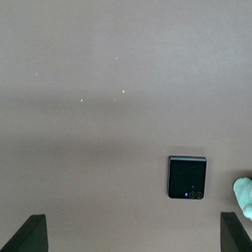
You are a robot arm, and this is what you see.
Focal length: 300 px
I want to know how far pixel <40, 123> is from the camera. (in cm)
58.7 centimeters, roughly.
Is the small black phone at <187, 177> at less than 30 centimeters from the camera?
no
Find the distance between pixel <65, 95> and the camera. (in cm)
Its depth is about 57.3 centimeters.
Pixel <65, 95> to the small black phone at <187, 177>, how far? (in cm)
roughly 28.3 centimeters
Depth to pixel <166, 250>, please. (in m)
Estimated at 0.613 meters.
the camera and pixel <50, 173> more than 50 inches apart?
no
